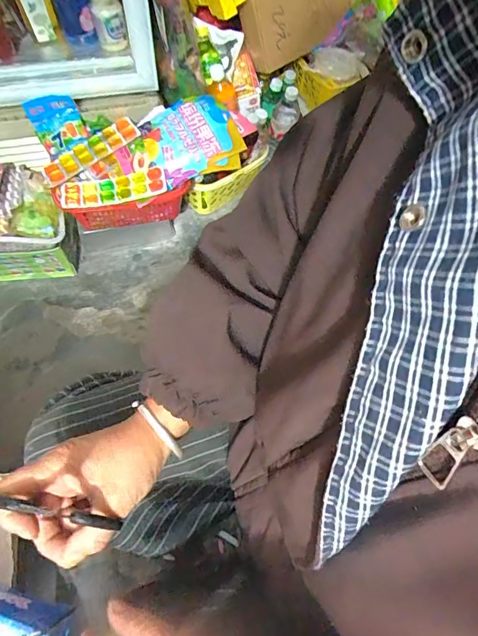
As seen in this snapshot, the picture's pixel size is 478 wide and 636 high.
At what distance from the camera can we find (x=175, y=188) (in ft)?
2.71

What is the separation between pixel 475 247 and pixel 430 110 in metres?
0.07

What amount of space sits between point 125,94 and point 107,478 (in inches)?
30.98

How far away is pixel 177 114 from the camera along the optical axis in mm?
830

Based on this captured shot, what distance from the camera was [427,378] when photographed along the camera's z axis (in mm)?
144

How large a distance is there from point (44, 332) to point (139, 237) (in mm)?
308

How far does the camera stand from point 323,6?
3.155 feet

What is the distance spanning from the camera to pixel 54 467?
0.958 ft

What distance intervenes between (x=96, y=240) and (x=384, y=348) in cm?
89.3

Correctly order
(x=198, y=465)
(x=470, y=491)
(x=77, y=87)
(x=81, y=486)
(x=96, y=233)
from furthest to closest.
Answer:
(x=96, y=233), (x=77, y=87), (x=198, y=465), (x=81, y=486), (x=470, y=491)

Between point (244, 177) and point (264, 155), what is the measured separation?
0.07 meters

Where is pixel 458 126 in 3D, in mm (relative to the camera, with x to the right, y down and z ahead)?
(75, -65, 140)

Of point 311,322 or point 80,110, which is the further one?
point 80,110

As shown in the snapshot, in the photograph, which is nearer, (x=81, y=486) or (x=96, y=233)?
(x=81, y=486)

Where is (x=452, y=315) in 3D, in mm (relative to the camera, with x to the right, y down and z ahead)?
(70, -1, 135)

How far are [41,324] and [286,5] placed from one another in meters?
0.86

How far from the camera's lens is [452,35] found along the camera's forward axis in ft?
0.47

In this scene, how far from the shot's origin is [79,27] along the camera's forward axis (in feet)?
2.57

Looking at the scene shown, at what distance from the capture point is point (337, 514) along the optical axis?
0.594 feet

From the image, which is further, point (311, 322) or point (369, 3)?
point (369, 3)

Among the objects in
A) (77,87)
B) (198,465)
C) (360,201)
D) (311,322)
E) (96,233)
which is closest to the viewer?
(360,201)

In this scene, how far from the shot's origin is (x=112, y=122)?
83.1 cm

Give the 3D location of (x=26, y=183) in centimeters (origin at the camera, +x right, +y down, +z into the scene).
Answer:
(-43.8, -27.8, 84.9)
